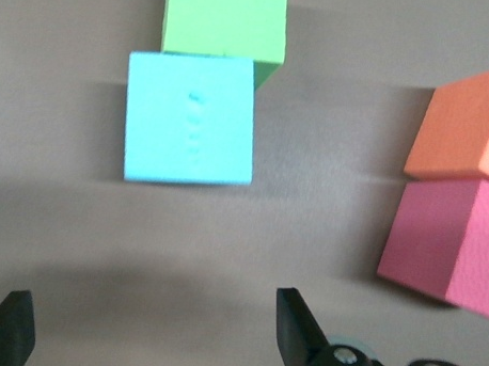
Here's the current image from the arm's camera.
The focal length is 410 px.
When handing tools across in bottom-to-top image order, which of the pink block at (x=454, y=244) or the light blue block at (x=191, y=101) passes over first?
the pink block

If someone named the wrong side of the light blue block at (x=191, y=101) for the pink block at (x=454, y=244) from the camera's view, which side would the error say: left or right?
left

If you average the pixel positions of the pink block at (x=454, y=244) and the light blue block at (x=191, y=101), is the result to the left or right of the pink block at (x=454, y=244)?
left

